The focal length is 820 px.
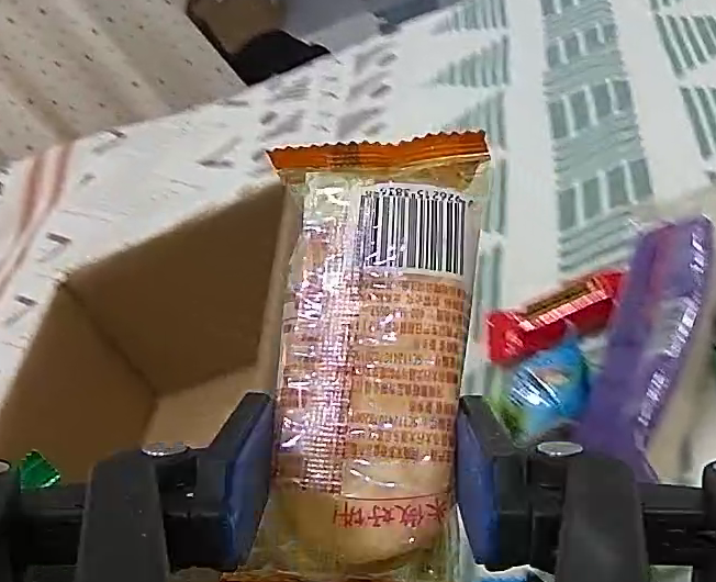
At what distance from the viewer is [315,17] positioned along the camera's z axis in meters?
2.213

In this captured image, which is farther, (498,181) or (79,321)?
(498,181)

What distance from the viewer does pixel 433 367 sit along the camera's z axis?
139 millimetres

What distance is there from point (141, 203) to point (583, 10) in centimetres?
42.6

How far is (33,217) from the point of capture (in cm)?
85.1

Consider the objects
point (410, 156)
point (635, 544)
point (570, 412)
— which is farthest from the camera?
point (570, 412)

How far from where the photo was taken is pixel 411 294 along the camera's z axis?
14.4 cm

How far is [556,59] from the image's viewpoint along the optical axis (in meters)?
0.547

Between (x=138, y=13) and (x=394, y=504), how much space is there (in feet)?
3.359

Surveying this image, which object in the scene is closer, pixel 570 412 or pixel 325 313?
pixel 325 313

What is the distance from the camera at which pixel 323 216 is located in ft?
0.500

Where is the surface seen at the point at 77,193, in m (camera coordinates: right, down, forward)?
(-0.296, -0.099, 0.824)

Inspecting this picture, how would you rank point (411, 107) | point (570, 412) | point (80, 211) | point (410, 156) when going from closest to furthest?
1. point (410, 156)
2. point (570, 412)
3. point (411, 107)
4. point (80, 211)

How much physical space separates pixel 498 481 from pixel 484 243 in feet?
1.151

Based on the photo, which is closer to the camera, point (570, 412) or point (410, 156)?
point (410, 156)

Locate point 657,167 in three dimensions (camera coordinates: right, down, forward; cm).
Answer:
(15.9, -6.4, 41.2)

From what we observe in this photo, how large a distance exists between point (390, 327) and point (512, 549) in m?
0.053

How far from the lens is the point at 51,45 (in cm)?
95.7

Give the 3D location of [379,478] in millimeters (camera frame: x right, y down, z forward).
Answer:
(4, 31, 134)

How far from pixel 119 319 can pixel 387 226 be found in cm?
32.6

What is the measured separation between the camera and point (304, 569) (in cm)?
13.4

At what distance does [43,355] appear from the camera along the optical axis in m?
0.397

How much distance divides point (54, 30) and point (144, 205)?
0.384 meters
